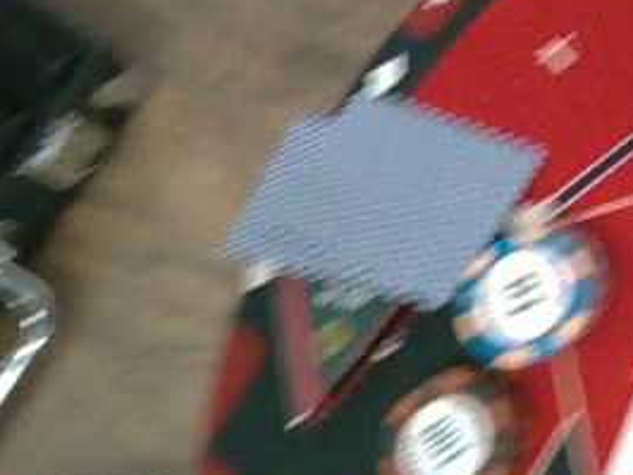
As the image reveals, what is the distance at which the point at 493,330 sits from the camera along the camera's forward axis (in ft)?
0.890

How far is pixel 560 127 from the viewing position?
0.298 meters

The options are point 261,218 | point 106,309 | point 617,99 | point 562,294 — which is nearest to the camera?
point 562,294

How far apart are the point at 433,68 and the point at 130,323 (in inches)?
6.13

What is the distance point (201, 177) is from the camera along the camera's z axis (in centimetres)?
38.8

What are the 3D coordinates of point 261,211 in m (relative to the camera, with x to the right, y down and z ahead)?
(-0.019, -0.010, 0.350)

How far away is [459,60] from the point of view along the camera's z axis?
0.330m

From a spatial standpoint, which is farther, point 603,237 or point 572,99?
point 572,99

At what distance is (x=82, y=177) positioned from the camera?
1.374 ft

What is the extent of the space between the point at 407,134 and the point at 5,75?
22.9cm

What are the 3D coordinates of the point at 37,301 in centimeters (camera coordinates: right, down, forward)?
(-10.9, 2.5, 39.7)

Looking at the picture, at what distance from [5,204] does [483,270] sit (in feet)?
0.703

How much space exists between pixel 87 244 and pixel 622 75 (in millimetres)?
234

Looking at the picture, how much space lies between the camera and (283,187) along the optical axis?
350mm

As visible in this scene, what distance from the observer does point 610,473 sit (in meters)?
0.255

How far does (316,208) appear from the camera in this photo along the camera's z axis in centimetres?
33.5

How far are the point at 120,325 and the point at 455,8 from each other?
180 millimetres

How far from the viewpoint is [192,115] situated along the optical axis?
40.3 centimetres

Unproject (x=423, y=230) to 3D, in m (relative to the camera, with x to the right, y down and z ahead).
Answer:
(0.036, -0.002, 0.305)

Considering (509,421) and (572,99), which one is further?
(572,99)

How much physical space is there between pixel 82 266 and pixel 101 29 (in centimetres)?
11.8

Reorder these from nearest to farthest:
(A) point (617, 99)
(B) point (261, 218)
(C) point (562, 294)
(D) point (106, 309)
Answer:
(C) point (562, 294)
(A) point (617, 99)
(B) point (261, 218)
(D) point (106, 309)
